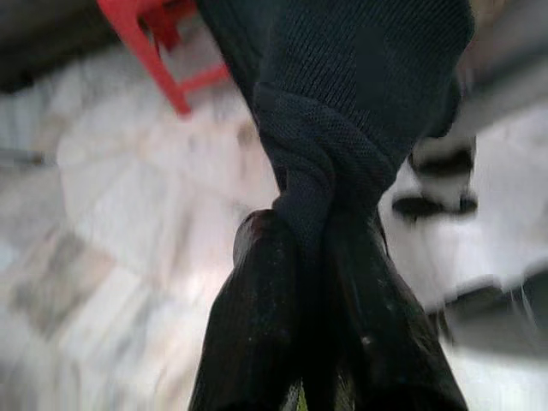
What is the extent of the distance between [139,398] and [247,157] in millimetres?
689

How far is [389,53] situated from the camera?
8.4 cm

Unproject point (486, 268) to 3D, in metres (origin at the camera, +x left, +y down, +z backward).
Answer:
(-0.460, 0.142, -0.761)

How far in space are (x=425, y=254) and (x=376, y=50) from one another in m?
0.80

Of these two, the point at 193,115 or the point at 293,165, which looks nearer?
the point at 293,165

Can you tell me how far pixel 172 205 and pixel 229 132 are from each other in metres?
0.27

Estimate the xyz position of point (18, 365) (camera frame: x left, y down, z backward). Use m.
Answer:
(0.752, 0.469, -1.003)

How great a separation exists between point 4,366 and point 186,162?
0.80 meters

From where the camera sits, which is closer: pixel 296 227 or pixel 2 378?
pixel 296 227

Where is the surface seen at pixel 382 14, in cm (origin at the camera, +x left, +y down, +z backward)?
(-2.4, -4.4, -8.1)

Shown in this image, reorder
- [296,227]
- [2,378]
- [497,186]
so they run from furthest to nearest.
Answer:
1. [2,378]
2. [497,186]
3. [296,227]

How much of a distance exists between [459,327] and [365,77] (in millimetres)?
443

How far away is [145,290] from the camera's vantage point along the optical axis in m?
0.96

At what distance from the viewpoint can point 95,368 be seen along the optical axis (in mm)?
935

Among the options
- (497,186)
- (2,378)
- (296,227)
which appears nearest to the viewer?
(296,227)

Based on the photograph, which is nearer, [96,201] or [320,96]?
[320,96]

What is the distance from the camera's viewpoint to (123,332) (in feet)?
3.09

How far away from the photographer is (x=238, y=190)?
0.96 m

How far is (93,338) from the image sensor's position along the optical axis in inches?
37.83

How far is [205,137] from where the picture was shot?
1.04m

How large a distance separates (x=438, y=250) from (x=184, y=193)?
2.251 feet

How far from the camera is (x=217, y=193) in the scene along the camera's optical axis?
976mm

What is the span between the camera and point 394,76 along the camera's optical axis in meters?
0.09
